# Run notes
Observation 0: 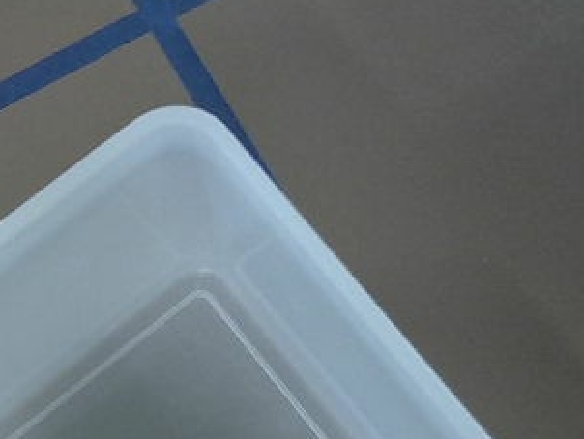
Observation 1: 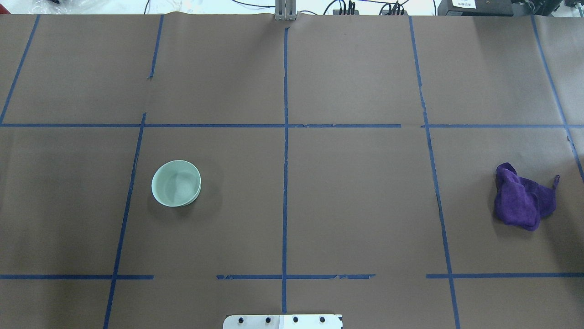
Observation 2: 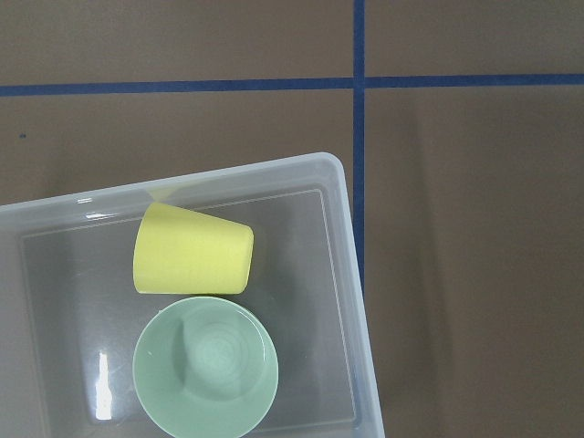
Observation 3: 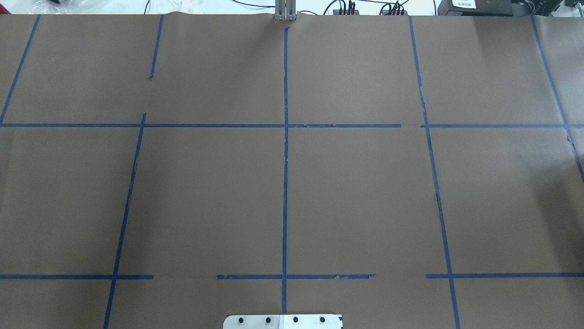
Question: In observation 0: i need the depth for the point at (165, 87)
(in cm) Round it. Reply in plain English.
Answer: The point at (165, 87) sits 31cm from the camera.

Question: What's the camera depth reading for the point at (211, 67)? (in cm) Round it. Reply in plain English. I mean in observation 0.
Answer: The range from the camera to the point at (211, 67) is 32cm.

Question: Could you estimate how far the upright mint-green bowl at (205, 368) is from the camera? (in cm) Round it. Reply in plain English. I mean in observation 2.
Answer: The estimated depth of the upright mint-green bowl at (205, 368) from the camera is 39cm.

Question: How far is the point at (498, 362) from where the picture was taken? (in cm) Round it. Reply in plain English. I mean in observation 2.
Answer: The camera sees the point at (498, 362) at a depth of 37cm.

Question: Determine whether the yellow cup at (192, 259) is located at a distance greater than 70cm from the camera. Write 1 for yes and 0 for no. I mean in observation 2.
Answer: 0

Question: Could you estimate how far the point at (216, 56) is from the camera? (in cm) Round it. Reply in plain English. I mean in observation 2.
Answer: The depth of the point at (216, 56) is 39cm.

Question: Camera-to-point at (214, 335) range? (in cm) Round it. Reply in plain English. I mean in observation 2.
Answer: The point at (214, 335) appears at a camera distance of 39cm.

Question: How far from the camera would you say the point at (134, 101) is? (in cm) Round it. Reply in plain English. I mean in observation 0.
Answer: As far as I can tell, the point at (134, 101) is 31cm from the camera.

